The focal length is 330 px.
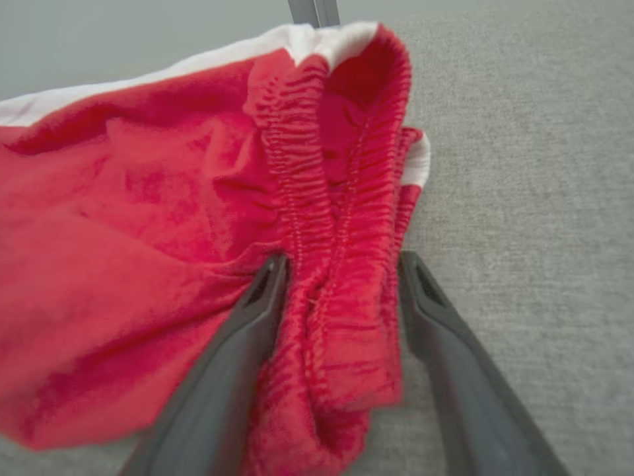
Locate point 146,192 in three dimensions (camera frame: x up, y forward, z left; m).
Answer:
(0.017, 0.127, 0.064)

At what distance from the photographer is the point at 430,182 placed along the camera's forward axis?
0.112 metres

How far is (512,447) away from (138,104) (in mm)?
157

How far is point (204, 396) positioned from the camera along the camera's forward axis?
0.065 meters

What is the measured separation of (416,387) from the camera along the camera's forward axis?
3.07 inches

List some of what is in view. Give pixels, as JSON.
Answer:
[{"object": "elastic waistband", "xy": [337, 217]}]

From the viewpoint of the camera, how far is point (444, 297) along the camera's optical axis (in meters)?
0.085

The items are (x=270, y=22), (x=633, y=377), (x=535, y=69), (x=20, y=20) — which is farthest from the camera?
(x=20, y=20)

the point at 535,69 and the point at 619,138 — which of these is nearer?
the point at 619,138

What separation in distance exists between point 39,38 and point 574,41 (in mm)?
860

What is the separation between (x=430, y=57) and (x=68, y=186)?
179mm

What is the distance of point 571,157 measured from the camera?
4.11 inches

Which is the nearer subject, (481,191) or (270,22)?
(481,191)

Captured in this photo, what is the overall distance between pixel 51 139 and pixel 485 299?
0.197m

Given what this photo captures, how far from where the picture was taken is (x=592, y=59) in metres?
0.134

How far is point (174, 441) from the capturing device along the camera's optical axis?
0.057m

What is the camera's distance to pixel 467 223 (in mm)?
99

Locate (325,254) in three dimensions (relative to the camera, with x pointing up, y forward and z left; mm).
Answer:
(-5, 97, -3)
